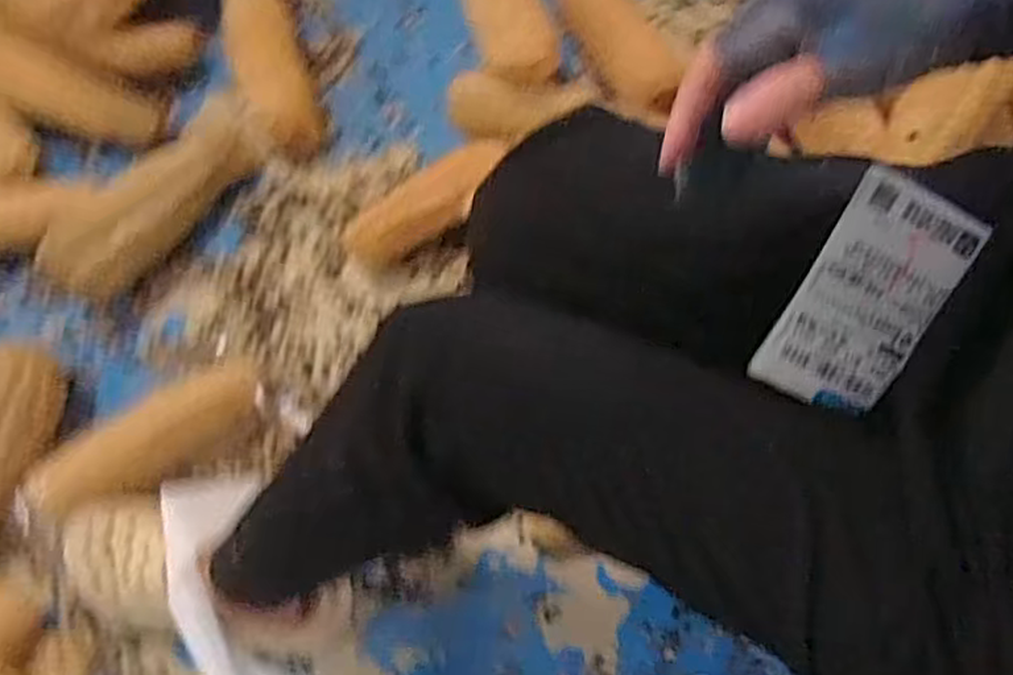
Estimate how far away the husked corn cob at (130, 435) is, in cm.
77.8
